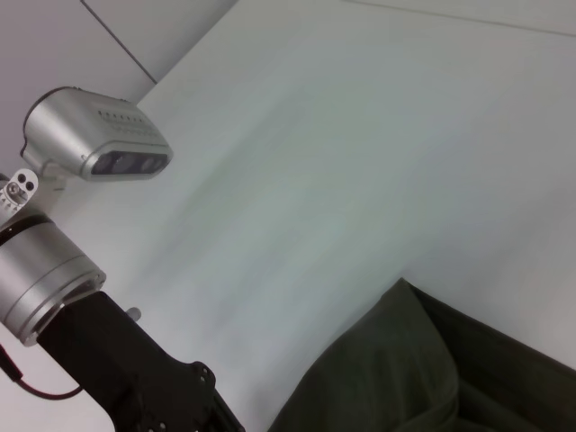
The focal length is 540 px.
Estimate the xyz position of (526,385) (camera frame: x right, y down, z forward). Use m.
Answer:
(0.131, 0.094, 0.308)

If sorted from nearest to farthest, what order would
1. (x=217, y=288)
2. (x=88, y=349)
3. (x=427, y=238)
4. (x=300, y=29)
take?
(x=88, y=349)
(x=427, y=238)
(x=217, y=288)
(x=300, y=29)

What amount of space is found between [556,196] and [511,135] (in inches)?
2.81

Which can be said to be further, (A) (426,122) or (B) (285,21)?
(B) (285,21)

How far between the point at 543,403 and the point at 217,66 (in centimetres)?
59.1

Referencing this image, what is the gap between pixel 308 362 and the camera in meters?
0.401

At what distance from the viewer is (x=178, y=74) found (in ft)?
2.588

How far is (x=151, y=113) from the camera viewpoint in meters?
0.759

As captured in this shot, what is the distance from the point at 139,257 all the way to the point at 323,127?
238 millimetres

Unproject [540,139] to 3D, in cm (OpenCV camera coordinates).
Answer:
(18.5, -5.9, 41.2)

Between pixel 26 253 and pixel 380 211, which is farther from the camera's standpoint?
pixel 380 211

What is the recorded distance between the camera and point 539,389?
0.997 feet

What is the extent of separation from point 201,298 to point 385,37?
13.18 inches

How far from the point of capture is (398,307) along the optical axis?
372mm

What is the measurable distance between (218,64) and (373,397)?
1.754 feet

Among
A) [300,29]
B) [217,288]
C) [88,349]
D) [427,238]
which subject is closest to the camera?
[88,349]

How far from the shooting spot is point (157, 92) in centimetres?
78.7

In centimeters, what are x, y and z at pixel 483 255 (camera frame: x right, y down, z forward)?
(13.2, 2.5, 37.9)

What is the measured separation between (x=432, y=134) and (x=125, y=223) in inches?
14.17

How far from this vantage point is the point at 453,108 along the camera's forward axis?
0.475 m

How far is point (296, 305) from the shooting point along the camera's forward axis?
0.435m

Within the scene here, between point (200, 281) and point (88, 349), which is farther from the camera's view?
point (200, 281)

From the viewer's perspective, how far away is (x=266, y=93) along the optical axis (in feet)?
2.102
